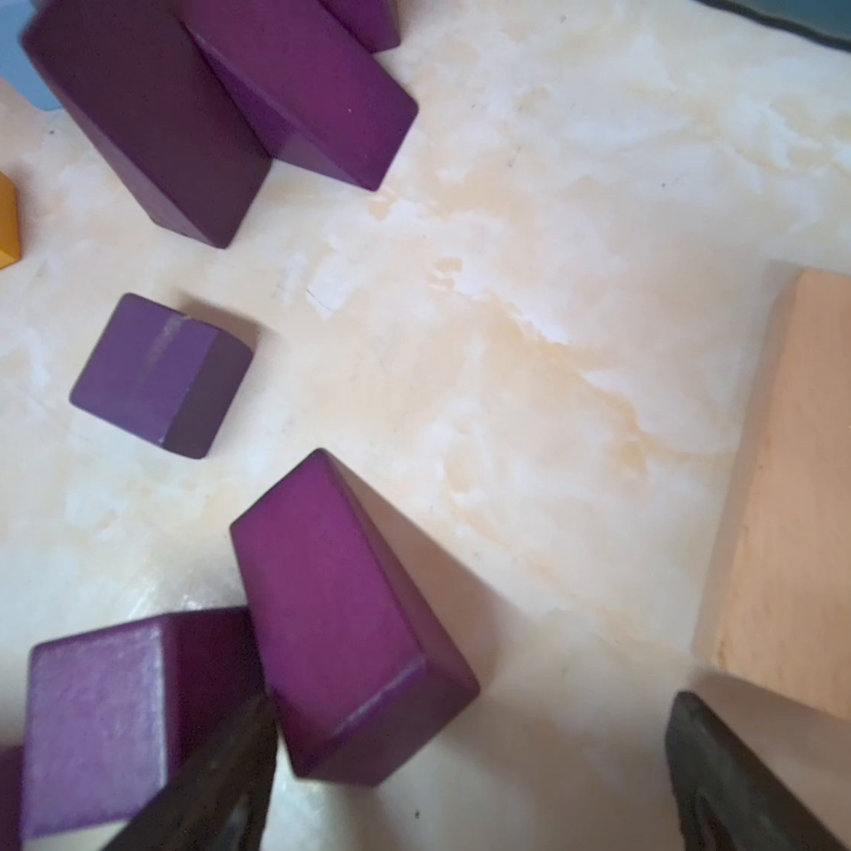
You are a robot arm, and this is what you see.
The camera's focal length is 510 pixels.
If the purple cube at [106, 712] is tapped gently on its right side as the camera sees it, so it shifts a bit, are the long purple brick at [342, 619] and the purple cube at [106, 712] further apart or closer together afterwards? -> further apart
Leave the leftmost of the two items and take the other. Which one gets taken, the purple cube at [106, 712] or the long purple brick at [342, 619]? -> the long purple brick
